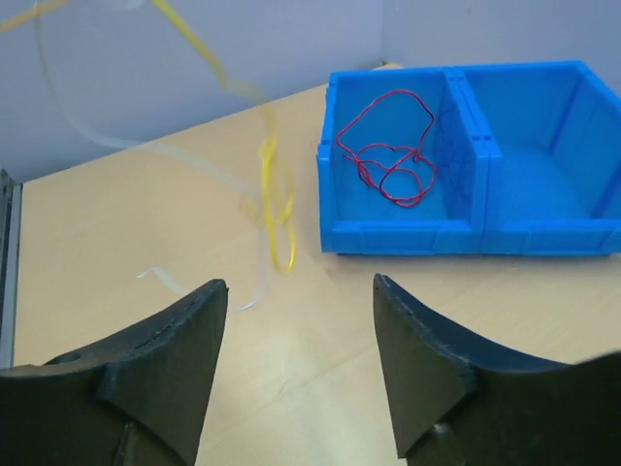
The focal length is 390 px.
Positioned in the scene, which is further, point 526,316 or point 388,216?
point 388,216

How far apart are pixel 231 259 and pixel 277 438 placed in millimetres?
196

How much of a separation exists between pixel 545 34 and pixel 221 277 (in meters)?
0.524

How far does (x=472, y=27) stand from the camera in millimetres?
601

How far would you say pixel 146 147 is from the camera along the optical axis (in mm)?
626

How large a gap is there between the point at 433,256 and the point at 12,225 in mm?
540

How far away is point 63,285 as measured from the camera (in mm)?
420

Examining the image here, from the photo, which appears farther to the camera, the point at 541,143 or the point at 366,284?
the point at 541,143

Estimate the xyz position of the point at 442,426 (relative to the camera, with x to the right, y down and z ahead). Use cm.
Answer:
(2.5, 3.6, 7.3)

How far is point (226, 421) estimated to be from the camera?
30.0 cm

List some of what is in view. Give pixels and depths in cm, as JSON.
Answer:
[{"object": "blue bin", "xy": [408, 235], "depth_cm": 36.0}]

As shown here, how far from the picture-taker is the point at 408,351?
0.099 meters

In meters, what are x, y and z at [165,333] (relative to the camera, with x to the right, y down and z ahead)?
(-0.035, 0.023, 0.091)

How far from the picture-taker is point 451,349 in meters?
0.078

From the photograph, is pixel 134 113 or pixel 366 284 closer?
pixel 366 284

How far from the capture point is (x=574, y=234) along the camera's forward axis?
0.341 metres

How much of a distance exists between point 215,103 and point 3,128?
328mm

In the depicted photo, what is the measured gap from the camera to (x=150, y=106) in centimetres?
65.3
